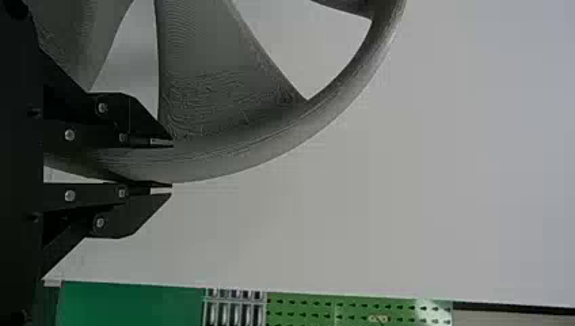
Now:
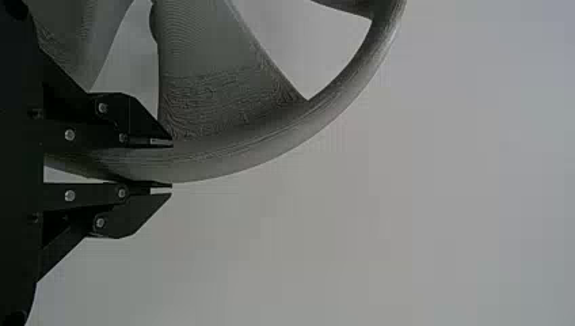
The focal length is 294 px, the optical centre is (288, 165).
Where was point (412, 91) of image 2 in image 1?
[387, 84]
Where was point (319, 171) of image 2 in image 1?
[305, 149]
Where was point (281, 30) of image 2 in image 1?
[277, 31]
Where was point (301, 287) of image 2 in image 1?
[288, 242]
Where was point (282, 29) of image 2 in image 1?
[278, 29]
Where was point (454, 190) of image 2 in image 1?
[418, 168]
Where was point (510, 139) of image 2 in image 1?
[468, 126]
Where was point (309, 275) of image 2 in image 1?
[295, 233]
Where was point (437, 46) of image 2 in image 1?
[409, 46]
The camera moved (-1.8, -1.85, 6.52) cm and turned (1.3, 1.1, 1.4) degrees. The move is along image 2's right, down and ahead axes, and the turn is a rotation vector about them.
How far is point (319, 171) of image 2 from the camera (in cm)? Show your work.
In image 1: (305, 149)
Lens distortion: small
Corrected for the turn = (305, 149) rotated by (-1.3, -1.1, -1.4) degrees = (299, 155)
Shift in x = 299 - 319 = -20 px
Pixels from centre = 299 - 288 = 11 px
Depth = (focal length × move right - pixels from centre × move ahead) / shift = (294 × (-1.8) - 11 × 6.52) / (-20) = (-529.2 - 71.72) / (-20) = -600.92 / (-20) = 30.0 cm
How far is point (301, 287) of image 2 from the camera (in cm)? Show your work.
In image 1: (288, 242)
Lens distortion: small
Corrected for the turn = (288, 242) rotated by (-1.3, -1.1, -1.4) degrees = (284, 249)
Shift in y = 249 - 287 = -38 px
Pixels from centre = 249 - 165 = 84 px
Depth = (focal length × move down - pixels from centre × move ahead) / shift = (294 × (-1.85) - 84 × 6.52) / (-38) = (-543.9 - 547.68) / (-38) = -1091.58 / (-38) = 28.7 cm
